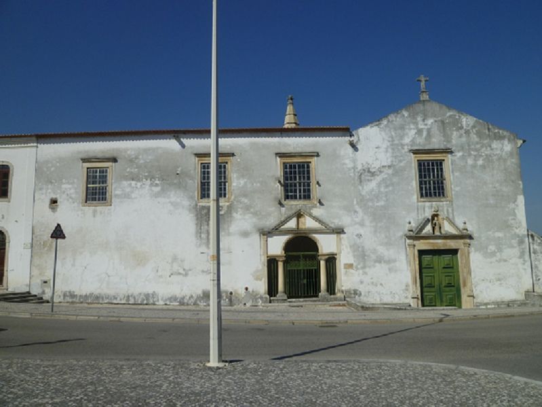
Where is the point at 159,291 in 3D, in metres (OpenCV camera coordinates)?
(-4.65, 3.63, 20.08)

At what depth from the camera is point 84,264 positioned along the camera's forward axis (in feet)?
66.9

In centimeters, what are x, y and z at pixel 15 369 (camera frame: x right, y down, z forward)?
(-386, 250, 732)

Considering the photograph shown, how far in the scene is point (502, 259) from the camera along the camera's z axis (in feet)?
65.8

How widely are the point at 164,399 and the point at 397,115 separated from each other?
58.3ft

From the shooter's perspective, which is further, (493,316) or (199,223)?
(199,223)

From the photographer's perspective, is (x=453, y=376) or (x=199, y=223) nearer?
(x=453, y=376)

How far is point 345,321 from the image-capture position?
48.6 ft

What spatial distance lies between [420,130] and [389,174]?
238 centimetres

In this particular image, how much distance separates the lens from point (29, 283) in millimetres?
20460

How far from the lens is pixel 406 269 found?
65.7 ft

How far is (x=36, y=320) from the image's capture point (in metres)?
14.6

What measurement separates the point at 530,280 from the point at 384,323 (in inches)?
352

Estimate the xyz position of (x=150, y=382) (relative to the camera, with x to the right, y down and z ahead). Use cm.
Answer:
(-162, 241, 651)

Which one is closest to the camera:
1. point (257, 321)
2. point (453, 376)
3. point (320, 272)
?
point (453, 376)

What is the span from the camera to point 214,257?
322 inches

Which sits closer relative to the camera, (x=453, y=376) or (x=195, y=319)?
(x=453, y=376)

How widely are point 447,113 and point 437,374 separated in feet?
52.6

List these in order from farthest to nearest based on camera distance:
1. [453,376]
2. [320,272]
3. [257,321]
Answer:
1. [320,272]
2. [257,321]
3. [453,376]

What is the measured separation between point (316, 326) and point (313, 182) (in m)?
7.95

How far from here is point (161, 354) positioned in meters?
9.17

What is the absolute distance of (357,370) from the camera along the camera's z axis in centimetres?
744

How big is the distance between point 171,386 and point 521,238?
719 inches
